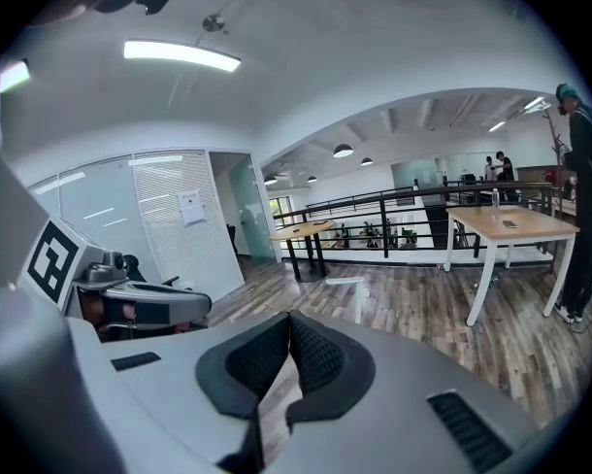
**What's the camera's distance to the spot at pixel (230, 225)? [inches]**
approximately 144.1 in

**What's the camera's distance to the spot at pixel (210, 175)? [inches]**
approximately 80.8 in

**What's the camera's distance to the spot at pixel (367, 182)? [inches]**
approximately 256.0 in

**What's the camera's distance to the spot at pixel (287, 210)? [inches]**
approximately 334.3 in

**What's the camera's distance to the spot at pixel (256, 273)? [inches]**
approximately 110.6 in

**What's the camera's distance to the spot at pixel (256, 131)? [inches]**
approximately 107.1 in

